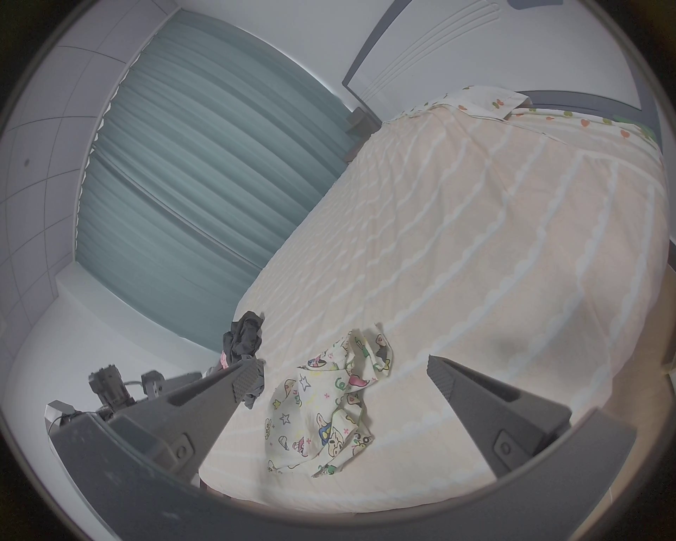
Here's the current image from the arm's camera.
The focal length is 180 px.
What's the distance from my viewpoint to the surface at (435, 119) (cm)? Digits only. -> 34.9
What's the distance from my viewpoint to the surface at (315, 318) (cm)? Digits only. -> 46.9
What's the distance from my viewpoint to the surface at (454, 321) (cm)? Digits only. -> 21.1
What's the distance from my viewpoint to the surface at (444, 327) (cm)? Digits only. -> 21.8
What's the distance from my viewpoint to the surface at (434, 164) (cm)? Digits only. -> 34.8
